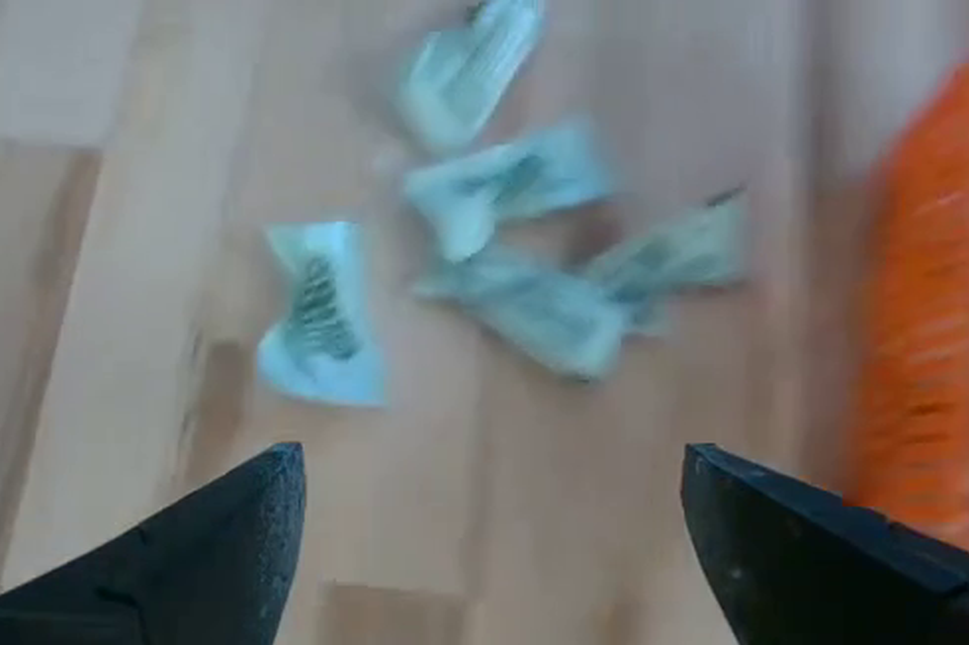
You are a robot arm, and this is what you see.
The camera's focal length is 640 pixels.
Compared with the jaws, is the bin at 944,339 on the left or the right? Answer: right
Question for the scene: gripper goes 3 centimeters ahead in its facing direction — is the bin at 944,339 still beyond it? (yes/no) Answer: yes
